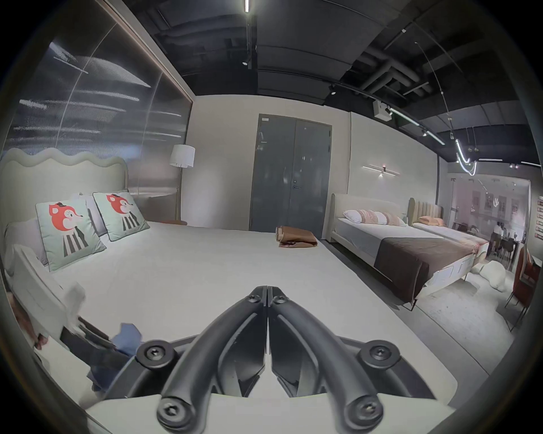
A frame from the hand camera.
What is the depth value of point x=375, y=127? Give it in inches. approximately 109.7 inches
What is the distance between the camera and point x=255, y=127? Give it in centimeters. approximately 269.3 centimeters
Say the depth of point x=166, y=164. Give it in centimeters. approximately 213.8 centimeters
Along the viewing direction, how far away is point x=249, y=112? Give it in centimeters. approximately 262.6 centimeters
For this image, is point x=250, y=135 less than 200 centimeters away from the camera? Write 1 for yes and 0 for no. 0
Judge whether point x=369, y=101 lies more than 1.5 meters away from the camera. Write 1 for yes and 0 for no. 1
